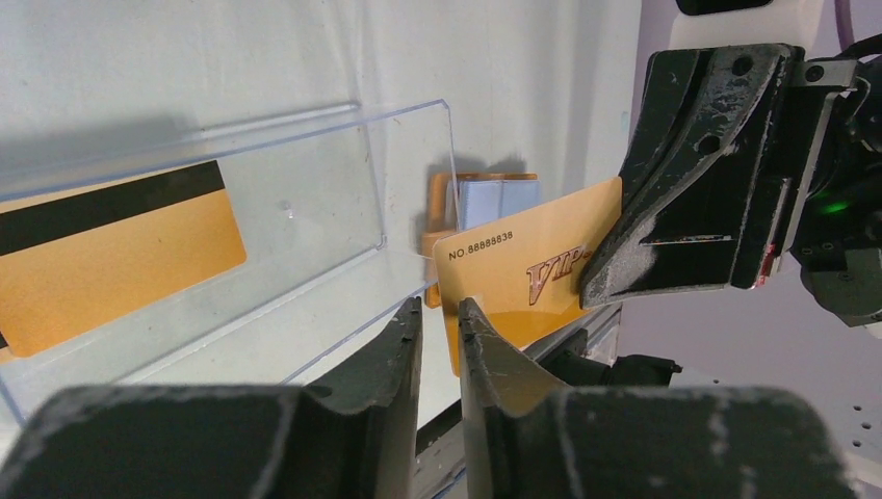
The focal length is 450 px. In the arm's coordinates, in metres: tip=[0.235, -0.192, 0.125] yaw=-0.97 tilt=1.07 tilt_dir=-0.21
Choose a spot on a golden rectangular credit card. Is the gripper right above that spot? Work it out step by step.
Golden rectangular credit card: at (510, 264)
Spot straight below the gripper: (244, 257)
Error right in the picture ≈ 0.025 m
Error up in the picture ≈ 0.012 m
Picture right, in the arm's axes = (cos(yaw), sin(yaw)) = (cos(-0.97), sin(-0.97)) = (0.565, -0.825)
Picture up, in the arm's axes = (-sin(yaw), cos(yaw)) = (0.825, 0.565)
Move = error right × picture right + error up × picture up = 0.025 × (0.565, -0.825) + 0.012 × (0.825, 0.565) = (0.024, -0.014) m
Target = tip + move = (0.235, -0.192) + (0.024, -0.014) = (0.259, -0.206) m
Distance to move = √(0.024² + (-0.014)²) = 0.028 m
Lined up (within 0.02 m)? 0.028 ≥ 0.02, so no
